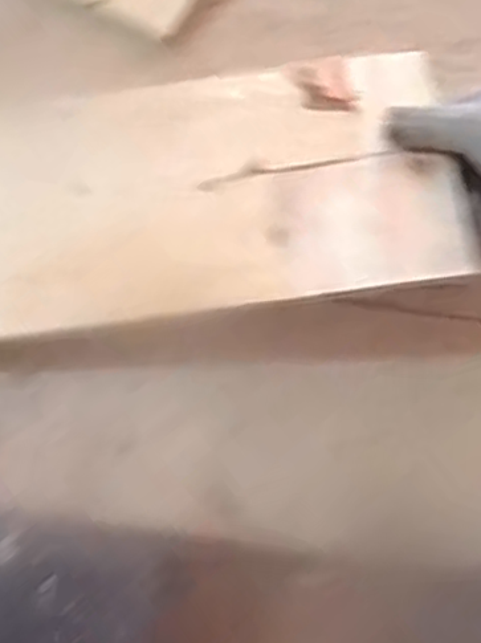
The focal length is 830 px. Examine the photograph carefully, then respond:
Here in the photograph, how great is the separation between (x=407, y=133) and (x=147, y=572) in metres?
0.31

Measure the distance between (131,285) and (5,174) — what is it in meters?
0.12

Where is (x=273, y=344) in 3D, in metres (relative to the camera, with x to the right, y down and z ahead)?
(0.021, 0.014, 0.527)

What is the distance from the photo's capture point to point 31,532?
0.51 m

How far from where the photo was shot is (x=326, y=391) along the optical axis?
52.8 cm

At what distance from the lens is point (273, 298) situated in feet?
1.73

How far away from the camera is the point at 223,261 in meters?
0.53

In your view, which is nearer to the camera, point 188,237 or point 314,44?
point 188,237

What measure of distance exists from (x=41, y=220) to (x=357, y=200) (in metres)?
0.20

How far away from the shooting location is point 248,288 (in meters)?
0.53

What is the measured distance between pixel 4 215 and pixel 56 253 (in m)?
0.05

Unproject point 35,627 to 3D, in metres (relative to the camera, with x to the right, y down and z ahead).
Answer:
(-0.118, 0.175, 0.490)

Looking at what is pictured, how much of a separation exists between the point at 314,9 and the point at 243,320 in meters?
0.27

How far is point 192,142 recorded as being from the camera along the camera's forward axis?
1.770 ft

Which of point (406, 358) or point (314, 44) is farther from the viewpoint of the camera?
point (314, 44)

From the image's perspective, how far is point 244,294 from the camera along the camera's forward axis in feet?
1.73

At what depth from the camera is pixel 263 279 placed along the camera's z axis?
52.7 centimetres

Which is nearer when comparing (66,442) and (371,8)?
(66,442)

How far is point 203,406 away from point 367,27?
0.33 m

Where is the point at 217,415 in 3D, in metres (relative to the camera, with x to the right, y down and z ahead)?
(-0.014, 0.058, 0.524)

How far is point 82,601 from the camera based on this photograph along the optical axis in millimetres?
499
